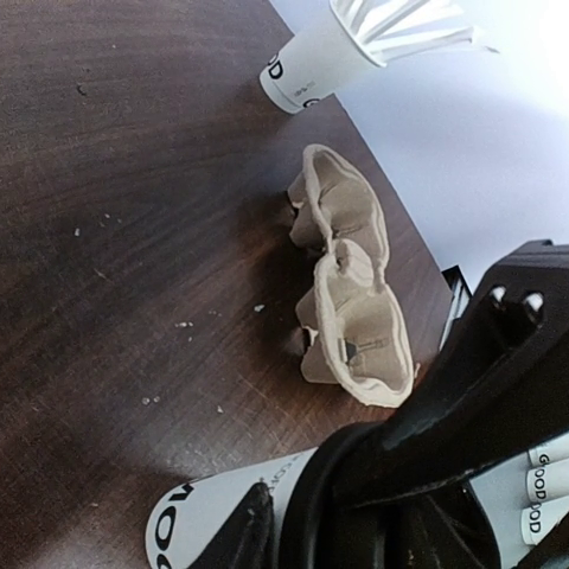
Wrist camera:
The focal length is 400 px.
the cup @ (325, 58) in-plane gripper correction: 11 mm left, 154 mm up
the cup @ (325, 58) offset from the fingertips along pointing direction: 330 mm
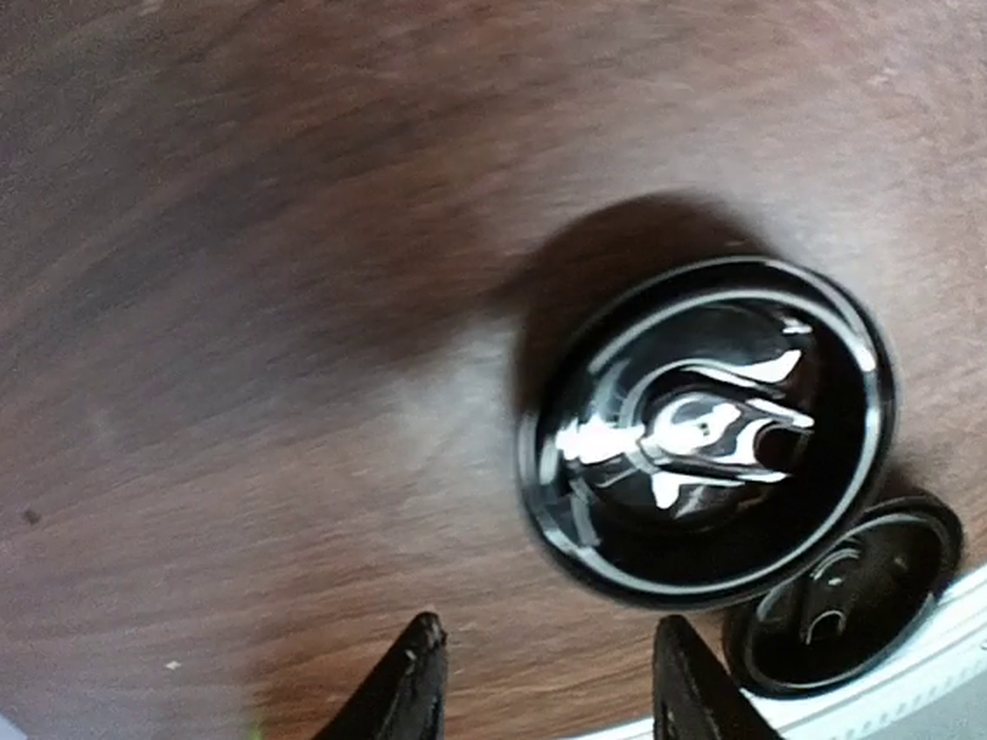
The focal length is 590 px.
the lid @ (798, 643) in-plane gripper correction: 88 mm right, 82 mm down
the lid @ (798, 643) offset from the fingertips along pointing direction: 53 mm
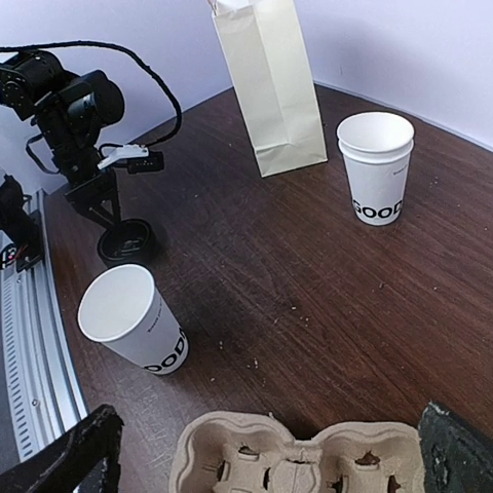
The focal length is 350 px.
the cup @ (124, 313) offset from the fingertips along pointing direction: 181 mm
